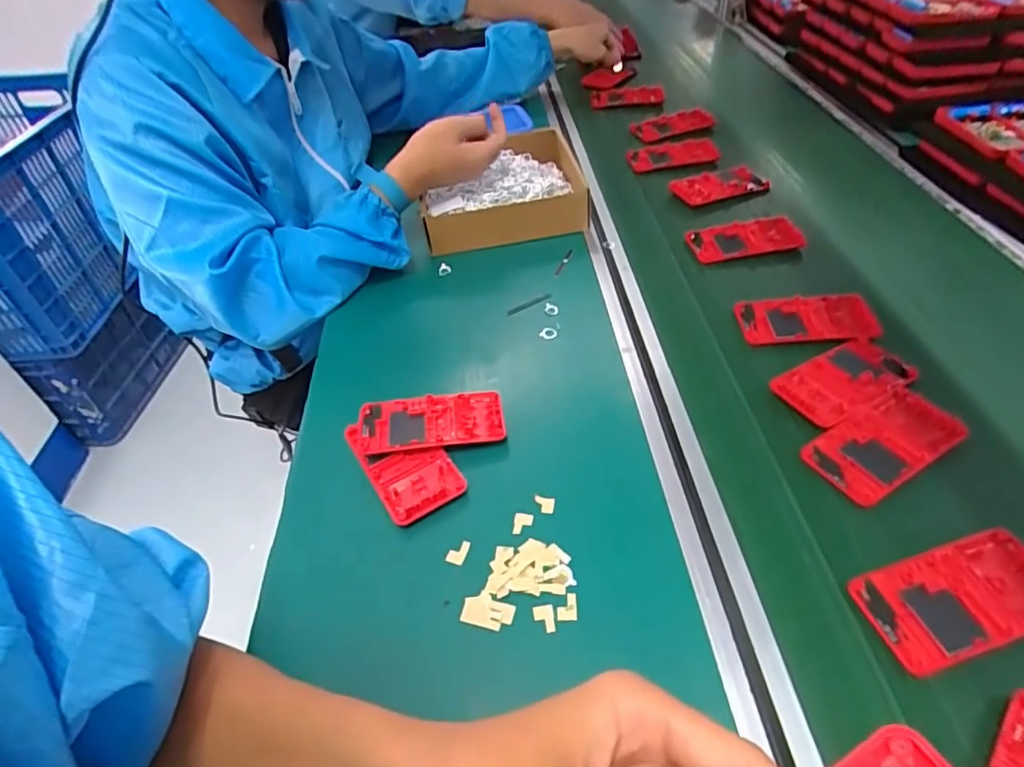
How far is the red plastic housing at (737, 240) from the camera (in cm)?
67.6
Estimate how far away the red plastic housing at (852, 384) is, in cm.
50.7
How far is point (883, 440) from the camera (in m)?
0.455
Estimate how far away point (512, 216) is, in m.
0.734
